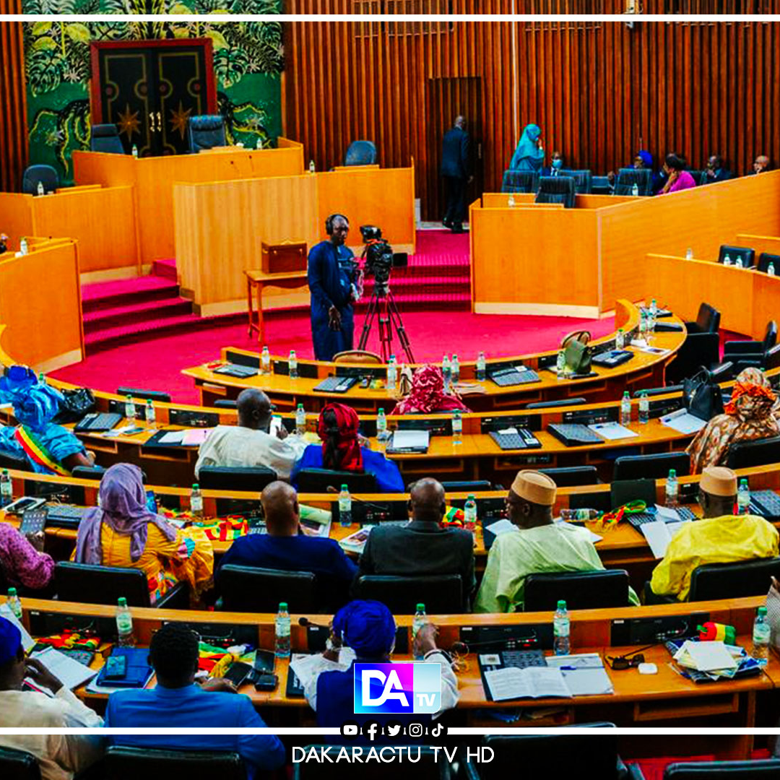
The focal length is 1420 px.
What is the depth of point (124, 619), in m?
5.44
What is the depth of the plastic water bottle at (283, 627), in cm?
531.2
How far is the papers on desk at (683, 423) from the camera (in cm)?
858.6
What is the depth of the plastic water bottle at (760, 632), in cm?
523.0
